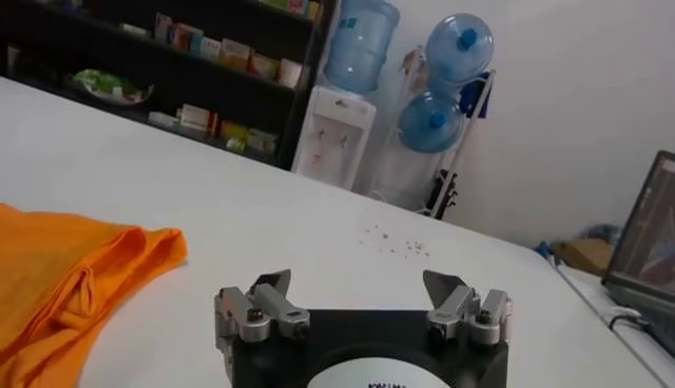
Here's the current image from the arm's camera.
Input: Which is closer: the spot at x=572, y=33, the spot at x=84, y=279?
Output: the spot at x=84, y=279
Input: Camera distance of the spot at x=307, y=117? Round it.
Output: 154 cm
Input: What is the distance between the camera and the spot at x=584, y=196? Round it.
Output: 196 cm
Input: Tell me if the spot at x=638, y=206 is beyond 100 cm from the camera.
Output: no
Input: Along the viewing direction, how far away is the spot at x=635, y=109? Round it.
Output: 178 cm
Input: How far is the spot at x=520, y=120 from where the picture was taken? Round it.
Output: 184 cm
Input: Measure the straight-line distance from the spot at x=584, y=196 to the spot at x=307, y=117. Round it.
Output: 164 cm
